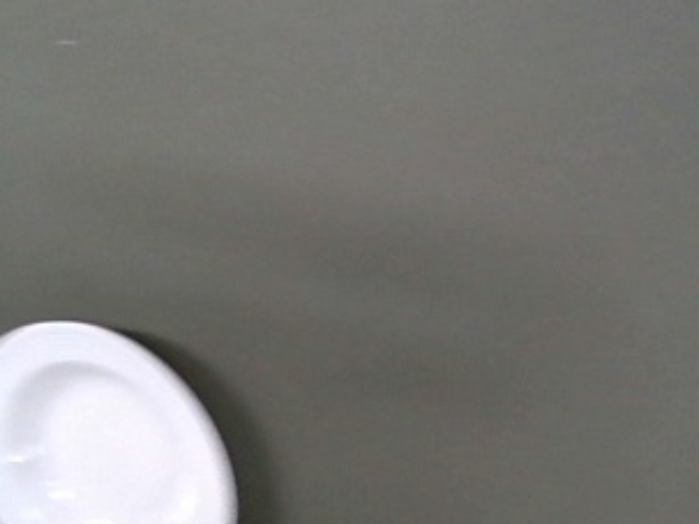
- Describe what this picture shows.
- A round white plate sits partly in view at the lower left of a plain, dull grey surface.
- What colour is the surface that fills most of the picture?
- Dark grey
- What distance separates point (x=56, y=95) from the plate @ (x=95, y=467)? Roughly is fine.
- 26 centimeters
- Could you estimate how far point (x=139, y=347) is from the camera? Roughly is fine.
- 59 centimeters
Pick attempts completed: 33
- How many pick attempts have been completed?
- 33 pick attempts have been completed.
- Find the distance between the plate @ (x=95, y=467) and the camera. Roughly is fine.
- 65 centimeters
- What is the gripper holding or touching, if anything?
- Nothing that can be seen
